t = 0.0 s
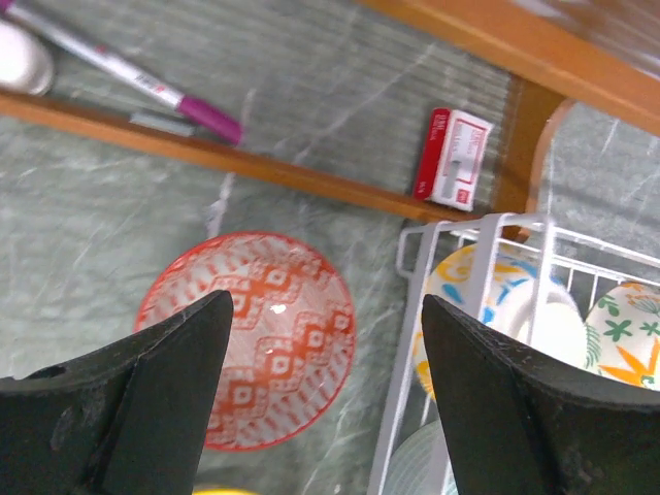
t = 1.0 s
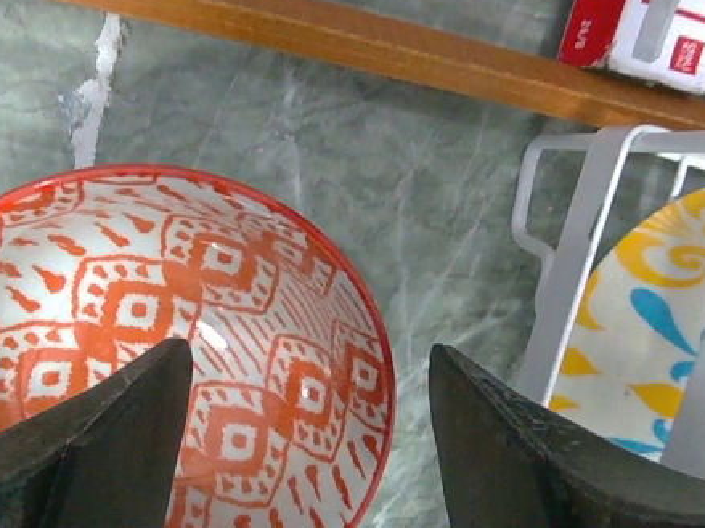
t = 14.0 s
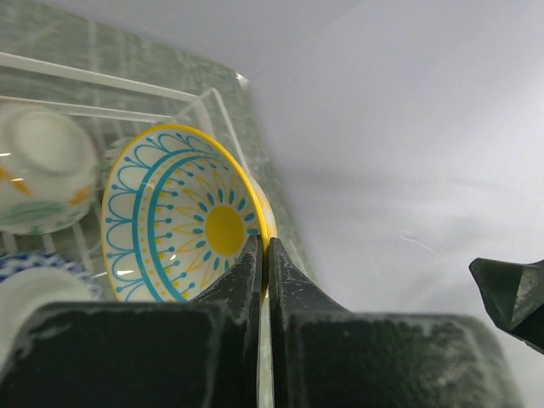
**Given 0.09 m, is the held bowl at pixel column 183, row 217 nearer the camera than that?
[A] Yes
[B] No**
B

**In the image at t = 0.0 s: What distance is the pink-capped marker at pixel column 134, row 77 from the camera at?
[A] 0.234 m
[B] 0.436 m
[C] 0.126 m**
A

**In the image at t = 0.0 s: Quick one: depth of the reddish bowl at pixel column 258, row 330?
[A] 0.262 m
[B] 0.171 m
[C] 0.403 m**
A

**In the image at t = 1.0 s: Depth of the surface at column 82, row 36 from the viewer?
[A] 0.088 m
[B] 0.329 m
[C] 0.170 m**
C

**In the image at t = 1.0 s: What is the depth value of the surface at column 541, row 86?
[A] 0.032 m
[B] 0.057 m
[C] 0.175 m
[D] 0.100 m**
C

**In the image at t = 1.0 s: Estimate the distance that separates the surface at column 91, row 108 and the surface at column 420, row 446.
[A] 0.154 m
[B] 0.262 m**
A

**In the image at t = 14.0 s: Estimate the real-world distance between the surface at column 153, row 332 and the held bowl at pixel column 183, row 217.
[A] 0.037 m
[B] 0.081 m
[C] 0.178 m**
C

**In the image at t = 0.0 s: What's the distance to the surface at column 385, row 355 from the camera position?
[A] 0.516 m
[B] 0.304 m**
B

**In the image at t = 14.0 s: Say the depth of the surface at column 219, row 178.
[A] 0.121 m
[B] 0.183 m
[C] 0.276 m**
B

